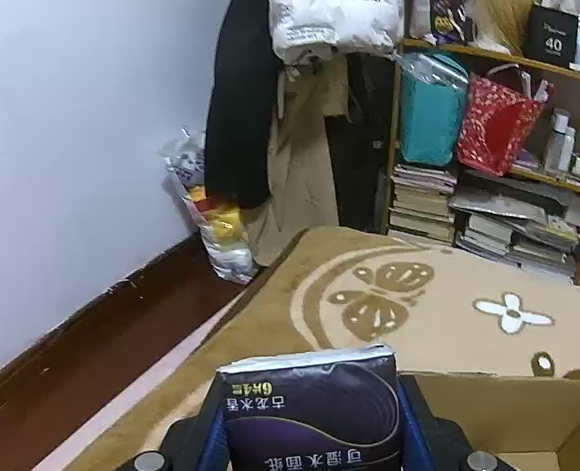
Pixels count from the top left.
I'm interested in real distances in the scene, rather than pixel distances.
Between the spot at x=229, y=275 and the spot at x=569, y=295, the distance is 41.1 inches.
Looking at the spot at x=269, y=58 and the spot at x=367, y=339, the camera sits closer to the spot at x=367, y=339.
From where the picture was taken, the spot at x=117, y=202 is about 42.9 inches away.
